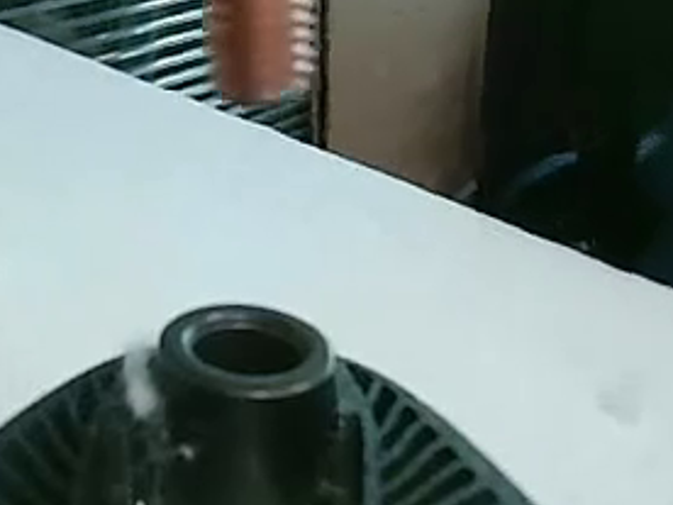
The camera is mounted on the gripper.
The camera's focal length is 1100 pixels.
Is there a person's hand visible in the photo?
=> No, none is visible.
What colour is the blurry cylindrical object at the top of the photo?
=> It is a reddish-orange, copper-like colour.
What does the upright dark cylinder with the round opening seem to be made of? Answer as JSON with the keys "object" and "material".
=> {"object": "upright dark cylinder with a round opening", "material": "hard plastic or metal"}
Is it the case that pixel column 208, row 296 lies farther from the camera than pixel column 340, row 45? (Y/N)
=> N
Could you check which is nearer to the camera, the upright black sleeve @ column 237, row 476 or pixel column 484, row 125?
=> upright black sleeve @ column 237, row 476
